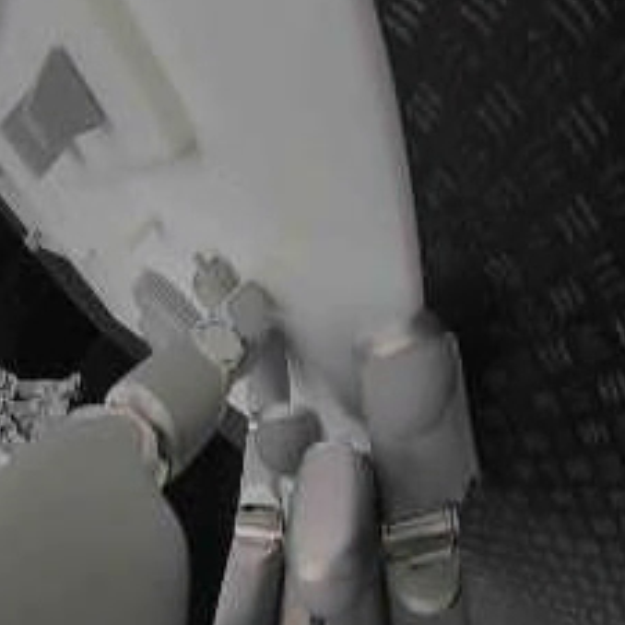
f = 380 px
Question: The point at [217, 87] from the point at [499, 360], distance?
Options: 0.16 meters | 0.08 meters
Answer: 0.08 meters

Question: What's the range from the camera to the point at [217, 87]?
Options: 0.08 meters | 0.04 meters | 0.18 meters
Answer: 0.08 meters

Question: Tell me how far into the scene the point at [200, 67] sits, measured from the camera.
Options: 0.13 meters | 0.08 meters | 0.05 meters
Answer: 0.08 meters

Question: Looking at this photo, what's the depth of the point at [371, 217]?
Options: 0.08 meters | 0.17 meters
Answer: 0.08 meters

Question: distance from camera to the point at [208, 164]?
Options: 0.10 meters | 0.05 meters
Answer: 0.10 meters

Question: How far does the point at [48, 114] lie from the point of view of this shot?
Options: 0.04 meters | 0.08 meters
Answer: 0.08 meters

Question: Say whether the point at [336, 194] is located less than 0.2 meters from the camera that shot this.
Options: No | Yes
Answer: Yes

